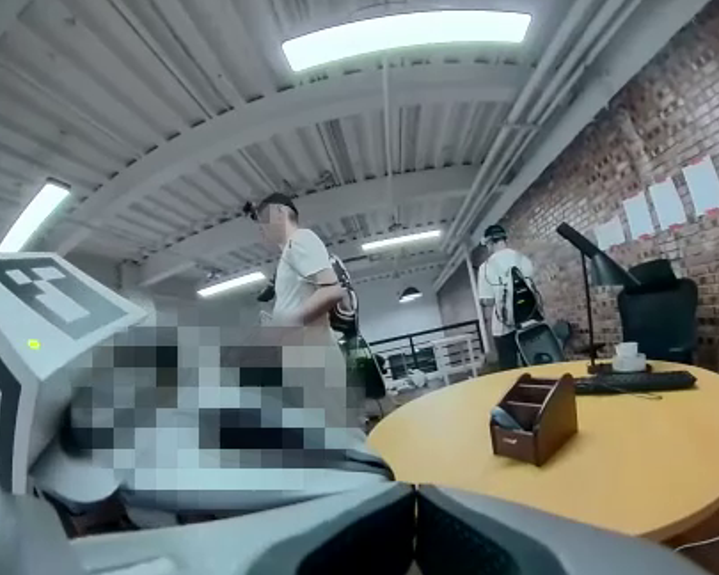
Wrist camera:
Depth estimate for the surface at (494, 171), please. (in m) Digits only.
Answer: 2.79
How far is the surface at (494, 171) away from the surface at (450, 116)? (in m) Digits only.
Answer: 0.80
What's the distance from my viewpoint to the surface at (481, 387)? (in m) Digits only.
Answer: 0.87
Depth reading at the surface at (450, 116)? (in m) Digits only.
Answer: 2.47
How much farther off is the surface at (648, 219) than the surface at (512, 400)? (in m) Digits only.
Answer: 0.76
